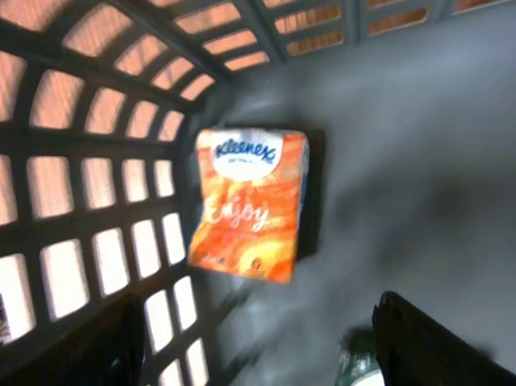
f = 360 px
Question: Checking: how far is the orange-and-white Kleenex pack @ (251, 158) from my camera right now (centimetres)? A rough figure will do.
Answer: Approximately 17 cm

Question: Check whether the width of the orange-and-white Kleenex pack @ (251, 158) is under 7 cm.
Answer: Yes

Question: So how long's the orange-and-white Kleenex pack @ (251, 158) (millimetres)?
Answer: Approximately 70 mm

